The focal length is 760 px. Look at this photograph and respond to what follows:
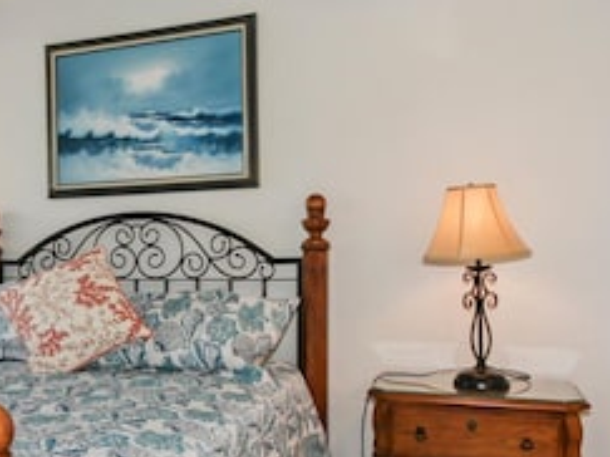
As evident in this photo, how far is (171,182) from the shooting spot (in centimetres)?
337

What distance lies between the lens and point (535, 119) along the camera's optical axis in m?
3.09

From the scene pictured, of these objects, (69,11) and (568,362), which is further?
(69,11)

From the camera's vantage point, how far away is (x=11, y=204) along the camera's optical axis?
3559mm

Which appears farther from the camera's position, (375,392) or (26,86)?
(26,86)

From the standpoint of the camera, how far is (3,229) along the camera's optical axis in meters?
3.55

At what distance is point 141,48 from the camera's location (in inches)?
135

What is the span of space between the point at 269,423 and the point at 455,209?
98 cm

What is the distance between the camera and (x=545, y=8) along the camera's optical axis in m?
3.11

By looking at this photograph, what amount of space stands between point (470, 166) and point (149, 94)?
1381mm

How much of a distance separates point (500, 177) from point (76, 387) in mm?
1762

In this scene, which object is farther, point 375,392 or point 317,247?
point 317,247

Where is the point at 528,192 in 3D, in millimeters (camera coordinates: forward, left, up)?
(3075, -781, 121)

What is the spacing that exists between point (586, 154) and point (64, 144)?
2.14 meters

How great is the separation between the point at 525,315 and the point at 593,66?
910 mm

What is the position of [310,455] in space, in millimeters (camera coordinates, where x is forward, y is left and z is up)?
(2721, -8, -807)

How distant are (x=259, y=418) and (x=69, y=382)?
25.2 inches

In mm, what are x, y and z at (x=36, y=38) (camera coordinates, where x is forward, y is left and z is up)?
(3578, 1295, 918)

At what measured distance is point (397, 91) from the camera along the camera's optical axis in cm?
319

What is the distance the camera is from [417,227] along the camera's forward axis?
314 centimetres

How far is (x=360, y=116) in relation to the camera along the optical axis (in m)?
3.22
